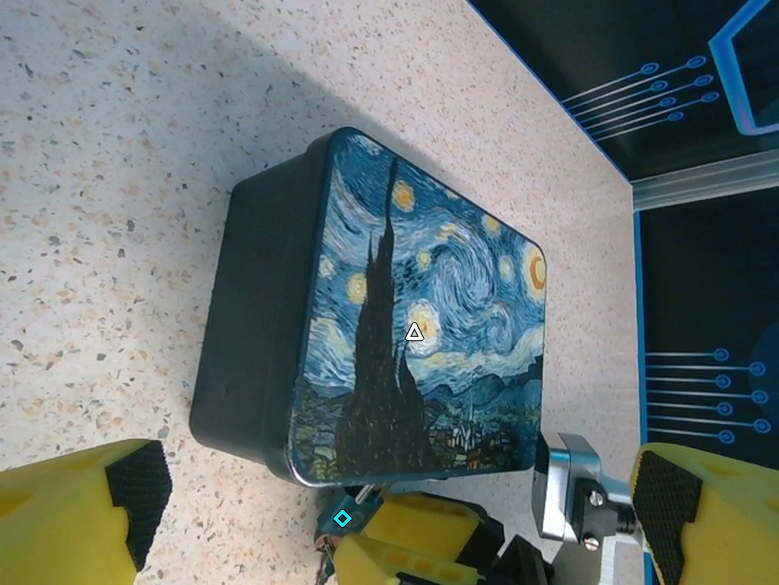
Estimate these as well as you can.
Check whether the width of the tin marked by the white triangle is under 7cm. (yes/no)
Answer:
No.
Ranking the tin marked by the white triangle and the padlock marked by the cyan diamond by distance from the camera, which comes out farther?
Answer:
padlock
